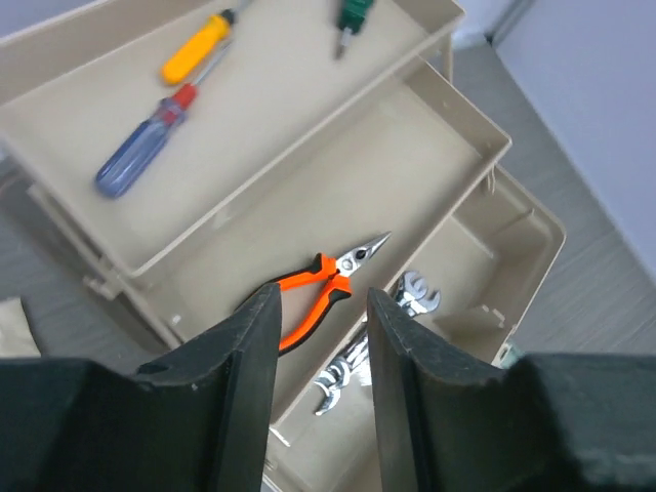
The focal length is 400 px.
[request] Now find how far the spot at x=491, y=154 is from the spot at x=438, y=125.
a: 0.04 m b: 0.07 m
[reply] b
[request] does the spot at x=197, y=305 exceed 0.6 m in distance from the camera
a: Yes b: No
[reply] b
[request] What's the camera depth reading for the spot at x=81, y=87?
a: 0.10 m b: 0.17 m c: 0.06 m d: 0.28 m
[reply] d
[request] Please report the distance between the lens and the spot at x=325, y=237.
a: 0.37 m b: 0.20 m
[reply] a
